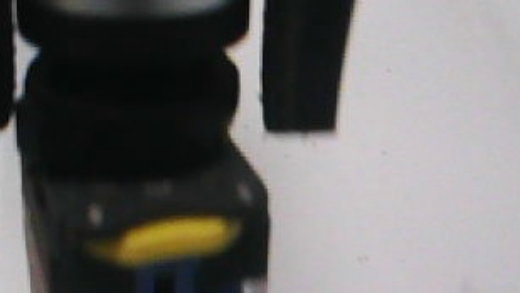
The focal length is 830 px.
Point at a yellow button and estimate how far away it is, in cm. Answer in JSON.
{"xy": [177, 238], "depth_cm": 9.8}
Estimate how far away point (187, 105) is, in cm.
9.5
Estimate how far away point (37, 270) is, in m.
0.112
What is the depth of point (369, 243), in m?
0.488
